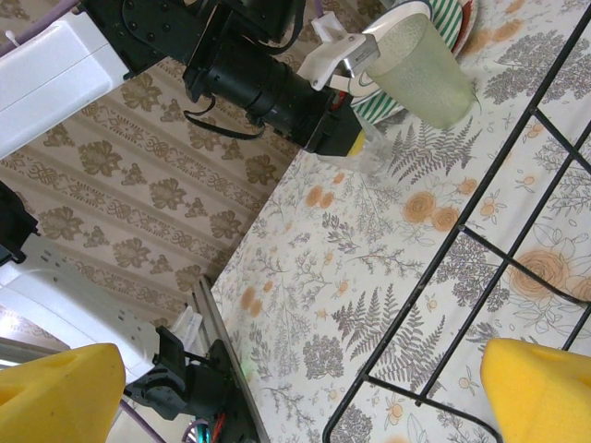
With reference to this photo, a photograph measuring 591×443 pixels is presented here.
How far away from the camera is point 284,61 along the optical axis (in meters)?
0.723

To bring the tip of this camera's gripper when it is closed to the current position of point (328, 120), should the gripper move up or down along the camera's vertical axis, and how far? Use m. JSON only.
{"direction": "up", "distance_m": 0.131}

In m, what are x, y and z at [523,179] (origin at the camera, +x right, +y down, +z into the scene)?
(0.205, -0.038, 0.326)

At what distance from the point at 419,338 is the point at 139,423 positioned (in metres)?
0.377

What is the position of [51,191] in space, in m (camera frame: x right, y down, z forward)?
(-0.439, -0.053, 0.635)

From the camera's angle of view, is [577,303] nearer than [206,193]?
Yes

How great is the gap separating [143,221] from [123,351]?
0.359 meters

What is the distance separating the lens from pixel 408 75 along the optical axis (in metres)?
0.364

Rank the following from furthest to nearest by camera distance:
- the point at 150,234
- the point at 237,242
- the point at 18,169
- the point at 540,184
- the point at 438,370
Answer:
the point at 237,242
the point at 150,234
the point at 18,169
the point at 540,184
the point at 438,370

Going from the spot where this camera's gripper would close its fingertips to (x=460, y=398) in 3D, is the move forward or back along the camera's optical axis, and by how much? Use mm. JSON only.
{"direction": "forward", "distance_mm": 188}

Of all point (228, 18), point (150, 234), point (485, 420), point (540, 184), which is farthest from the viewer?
point (150, 234)

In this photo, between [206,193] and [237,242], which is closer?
[206,193]

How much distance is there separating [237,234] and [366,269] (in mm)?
434

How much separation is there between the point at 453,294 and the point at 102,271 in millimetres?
657

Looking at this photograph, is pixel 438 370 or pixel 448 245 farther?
pixel 438 370

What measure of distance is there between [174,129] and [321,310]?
1.485 feet

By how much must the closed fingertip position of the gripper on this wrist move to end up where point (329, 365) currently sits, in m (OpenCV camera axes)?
(0.033, 0.126, 0.309)

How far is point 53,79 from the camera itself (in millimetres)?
271

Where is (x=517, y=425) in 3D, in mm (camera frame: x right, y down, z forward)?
(50, 46, 81)

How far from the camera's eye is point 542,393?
7.2cm

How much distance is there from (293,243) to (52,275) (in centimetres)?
32.4

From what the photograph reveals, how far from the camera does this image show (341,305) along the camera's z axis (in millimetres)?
430

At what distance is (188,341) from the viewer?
0.684 metres

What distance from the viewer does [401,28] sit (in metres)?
0.387

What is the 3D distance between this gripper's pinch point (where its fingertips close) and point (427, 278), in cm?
14.8

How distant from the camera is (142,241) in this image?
0.726 meters

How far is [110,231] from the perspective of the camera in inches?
27.36
